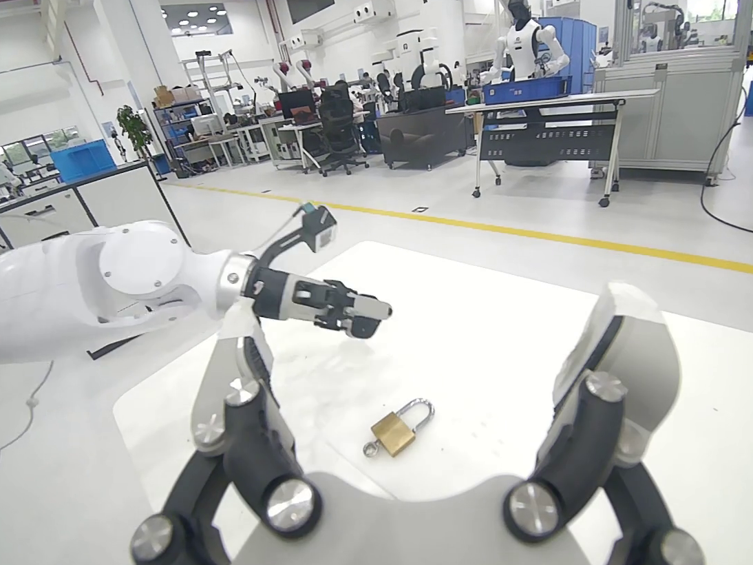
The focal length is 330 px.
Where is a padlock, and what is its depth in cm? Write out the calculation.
Location: (393, 434)
Opposite edges: (365, 455), (432, 404)
Size in the image = √((432 - 365)² + (455 - 404)²) = 84 px
True size ≈ 10.0 cm
Distance from the camera = focal length × true size / size in the image = 330 × 10.0 / 84 = 39.3 cm
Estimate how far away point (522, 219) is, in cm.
251.6
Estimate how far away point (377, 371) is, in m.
0.481
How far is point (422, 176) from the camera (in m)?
4.167
